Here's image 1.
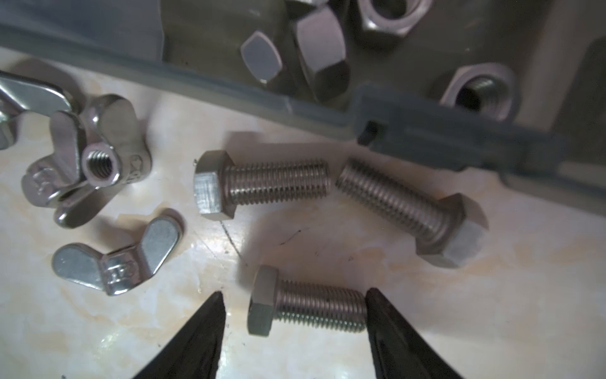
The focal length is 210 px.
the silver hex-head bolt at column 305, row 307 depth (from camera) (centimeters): 9.0
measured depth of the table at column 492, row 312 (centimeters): 9.7
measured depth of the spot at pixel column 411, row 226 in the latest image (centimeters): 7.9
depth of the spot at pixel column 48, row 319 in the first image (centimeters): 12.4
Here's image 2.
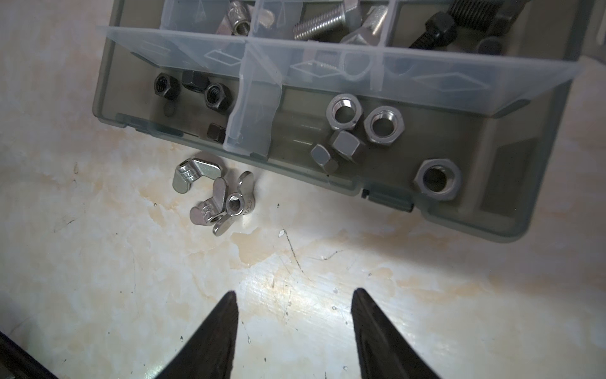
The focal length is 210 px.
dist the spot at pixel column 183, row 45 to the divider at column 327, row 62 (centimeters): 10.6
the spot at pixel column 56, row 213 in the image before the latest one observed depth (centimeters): 8.4
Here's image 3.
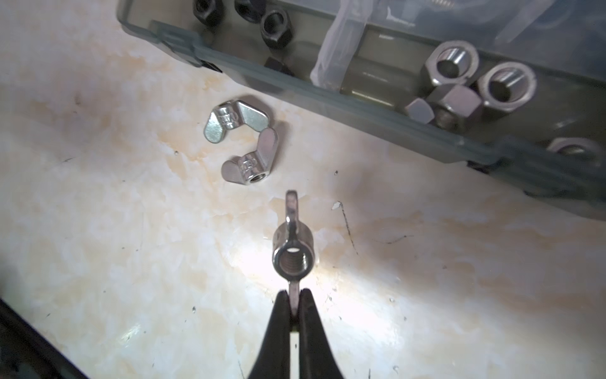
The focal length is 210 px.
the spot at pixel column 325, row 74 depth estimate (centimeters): 10.0
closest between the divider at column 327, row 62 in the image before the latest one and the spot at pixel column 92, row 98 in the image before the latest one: divider at column 327, row 62 in the image before the latest one
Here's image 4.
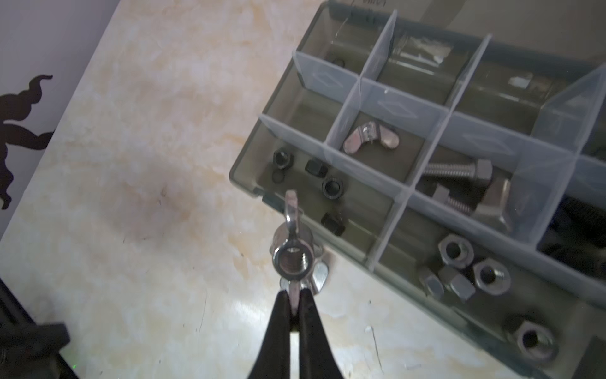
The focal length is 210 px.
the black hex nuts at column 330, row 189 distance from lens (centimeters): 21.6
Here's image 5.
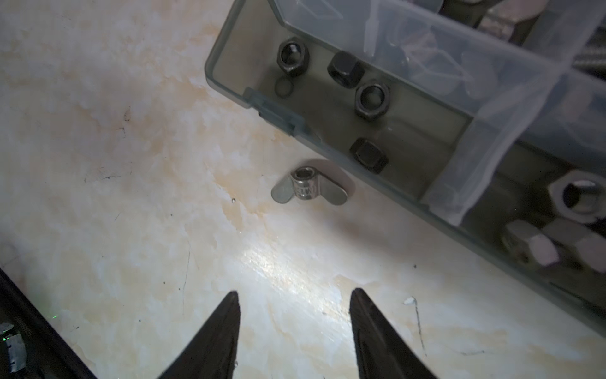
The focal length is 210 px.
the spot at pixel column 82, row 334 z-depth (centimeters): 22.7
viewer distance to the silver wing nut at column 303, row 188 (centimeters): 14.0
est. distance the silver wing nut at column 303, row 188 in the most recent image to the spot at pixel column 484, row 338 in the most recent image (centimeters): 13.8
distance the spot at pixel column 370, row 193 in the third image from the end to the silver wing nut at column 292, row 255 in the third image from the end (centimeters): 7.3
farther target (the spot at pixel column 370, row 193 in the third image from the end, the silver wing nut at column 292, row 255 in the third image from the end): spot at pixel column 370, row 193 in the third image from the end
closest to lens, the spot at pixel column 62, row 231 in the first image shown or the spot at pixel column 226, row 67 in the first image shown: spot at pixel column 226, row 67 in the first image shown
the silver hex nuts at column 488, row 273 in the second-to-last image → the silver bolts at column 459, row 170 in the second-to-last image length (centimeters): 8.1
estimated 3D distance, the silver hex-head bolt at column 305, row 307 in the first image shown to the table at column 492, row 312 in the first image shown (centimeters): 8.7
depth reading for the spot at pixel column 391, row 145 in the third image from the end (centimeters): 13.6
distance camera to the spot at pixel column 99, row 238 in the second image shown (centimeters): 24.9
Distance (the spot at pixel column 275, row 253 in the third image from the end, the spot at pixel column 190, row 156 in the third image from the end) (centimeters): 12.9
